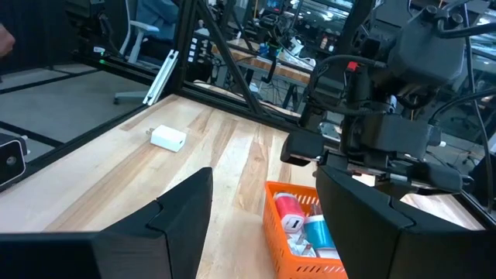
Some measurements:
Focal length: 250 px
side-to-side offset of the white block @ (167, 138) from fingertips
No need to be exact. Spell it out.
Five inches to the left.

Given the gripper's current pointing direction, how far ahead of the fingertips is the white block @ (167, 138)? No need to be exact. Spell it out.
Eleven inches.

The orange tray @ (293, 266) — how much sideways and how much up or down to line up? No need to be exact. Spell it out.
One inch to the right; six inches down.

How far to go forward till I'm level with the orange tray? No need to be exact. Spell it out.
Three inches.

